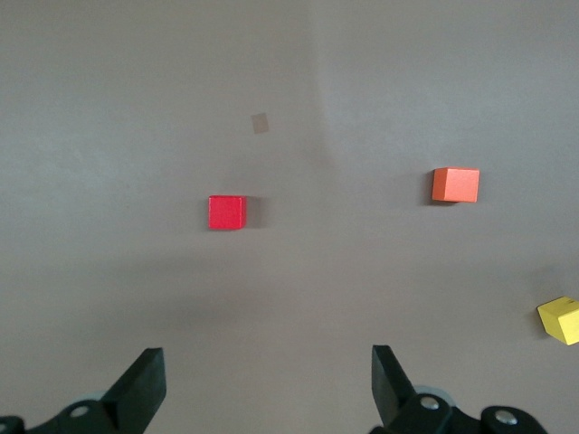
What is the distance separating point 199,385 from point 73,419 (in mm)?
553

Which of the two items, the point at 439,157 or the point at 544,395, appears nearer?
the point at 439,157

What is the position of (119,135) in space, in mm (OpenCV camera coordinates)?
(-275, -137, 555)

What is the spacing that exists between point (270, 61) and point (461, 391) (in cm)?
63.2

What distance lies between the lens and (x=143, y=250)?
0.573m

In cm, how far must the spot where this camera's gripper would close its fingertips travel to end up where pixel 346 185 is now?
42.4

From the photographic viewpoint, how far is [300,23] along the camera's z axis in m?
0.535

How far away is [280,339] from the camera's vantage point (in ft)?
1.923

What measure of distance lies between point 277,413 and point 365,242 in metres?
0.331

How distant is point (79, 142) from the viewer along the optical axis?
556 millimetres

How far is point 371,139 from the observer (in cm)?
55.2

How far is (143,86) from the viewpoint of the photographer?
0.547 m

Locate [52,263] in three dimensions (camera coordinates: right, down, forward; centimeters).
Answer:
(-39.9, 7.1, 57.7)

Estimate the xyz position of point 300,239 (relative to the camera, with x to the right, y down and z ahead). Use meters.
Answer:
(0.014, 0.029, 0.569)

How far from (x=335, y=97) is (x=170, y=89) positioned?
10.16 inches

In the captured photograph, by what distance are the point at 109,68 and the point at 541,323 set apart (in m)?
0.814

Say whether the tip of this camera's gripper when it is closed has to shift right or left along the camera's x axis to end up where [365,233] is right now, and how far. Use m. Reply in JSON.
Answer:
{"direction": "right", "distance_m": 0.128}

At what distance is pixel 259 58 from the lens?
1.775ft

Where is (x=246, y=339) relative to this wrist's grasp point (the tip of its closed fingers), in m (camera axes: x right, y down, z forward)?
(-0.067, 0.137, 0.422)

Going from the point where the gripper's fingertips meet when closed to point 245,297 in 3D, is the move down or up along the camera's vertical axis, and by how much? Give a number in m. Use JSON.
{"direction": "down", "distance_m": 0.065}

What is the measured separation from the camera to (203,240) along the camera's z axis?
1.874ft

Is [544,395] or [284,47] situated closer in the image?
[284,47]

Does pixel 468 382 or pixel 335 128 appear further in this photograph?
pixel 468 382

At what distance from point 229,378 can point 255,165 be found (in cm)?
36.2

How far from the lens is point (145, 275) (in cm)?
57.8
